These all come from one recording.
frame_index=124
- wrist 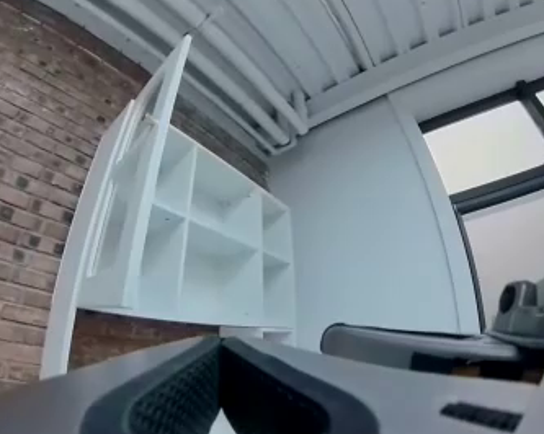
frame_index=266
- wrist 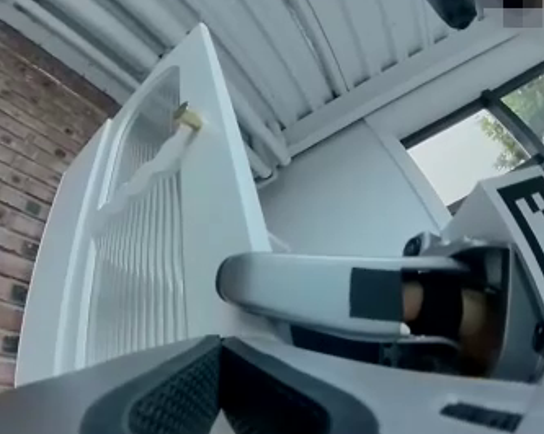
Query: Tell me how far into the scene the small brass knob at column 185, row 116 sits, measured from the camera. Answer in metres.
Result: 0.18 m
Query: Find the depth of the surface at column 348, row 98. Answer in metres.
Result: 1.72 m
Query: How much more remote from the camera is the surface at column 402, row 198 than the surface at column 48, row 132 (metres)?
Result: 0.83 m
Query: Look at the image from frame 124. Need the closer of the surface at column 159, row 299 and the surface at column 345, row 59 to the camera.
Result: the surface at column 159, row 299
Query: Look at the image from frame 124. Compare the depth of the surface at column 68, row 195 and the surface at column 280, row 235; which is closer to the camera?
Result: the surface at column 68, row 195
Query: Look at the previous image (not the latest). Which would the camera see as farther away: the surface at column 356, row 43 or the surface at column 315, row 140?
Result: the surface at column 315, row 140
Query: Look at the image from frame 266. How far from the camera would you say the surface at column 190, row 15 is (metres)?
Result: 1.06 m
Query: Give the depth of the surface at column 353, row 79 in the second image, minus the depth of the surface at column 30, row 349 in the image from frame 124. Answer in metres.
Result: 1.22 m
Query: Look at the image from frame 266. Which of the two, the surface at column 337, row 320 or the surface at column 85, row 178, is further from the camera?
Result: the surface at column 85, row 178
